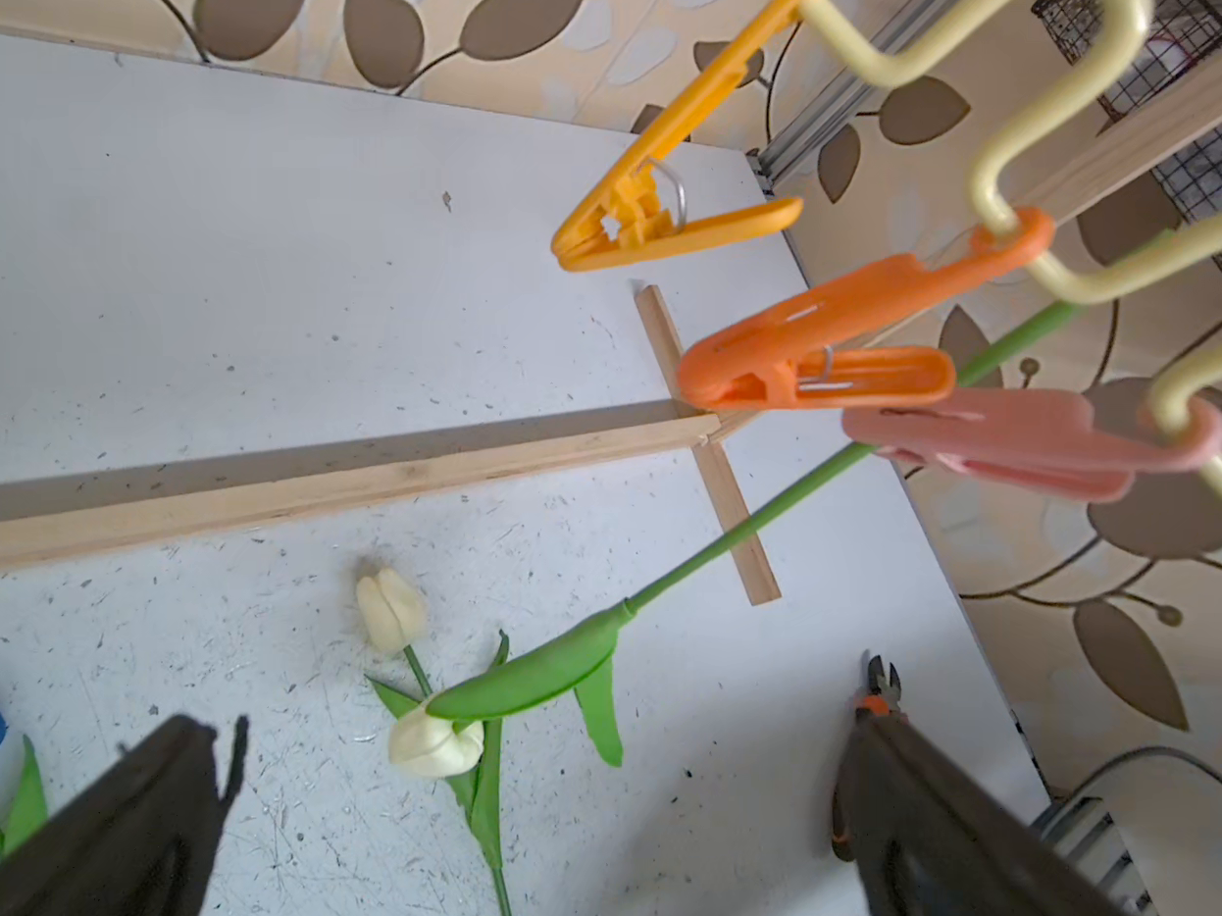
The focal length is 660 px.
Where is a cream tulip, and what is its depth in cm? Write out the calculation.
Location: (392, 606)
Opposite edges: (375, 574), (409, 644)
Size in the image = √((409 - 375)² + (644 - 574)²) = 78 px
Real size ≈ 4.5 cm
Distance from the camera = focal length · real size / size in the image = 660 · 4.5 / 78 = 38.1 cm
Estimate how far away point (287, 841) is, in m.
0.327
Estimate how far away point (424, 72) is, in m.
0.601
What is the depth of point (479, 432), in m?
0.480
